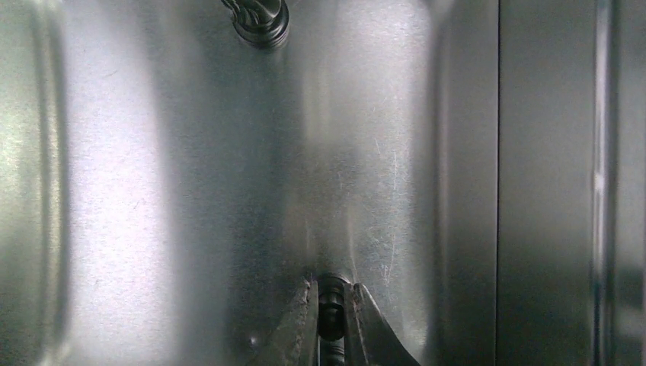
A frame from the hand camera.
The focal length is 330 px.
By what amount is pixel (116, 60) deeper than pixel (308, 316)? With pixel (308, 316) set to zero depth, pixel (116, 60) sits at 0.027 m.
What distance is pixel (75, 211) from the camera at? Pixel (75, 211) is at a depth of 0.101 m.
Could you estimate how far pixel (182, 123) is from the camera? Pixel (182, 123) lies at roughly 0.101 m from the camera.
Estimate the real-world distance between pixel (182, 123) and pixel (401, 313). As the crow flies, pixel (182, 123) to pixel (401, 313) is 0.091 m.
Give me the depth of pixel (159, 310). The z-distance from the camera to pixel (159, 310) is 0.103 m.
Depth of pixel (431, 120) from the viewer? Seen from the camera, pixel (431, 120) lies at a depth of 0.104 m.
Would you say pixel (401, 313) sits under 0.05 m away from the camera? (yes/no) No
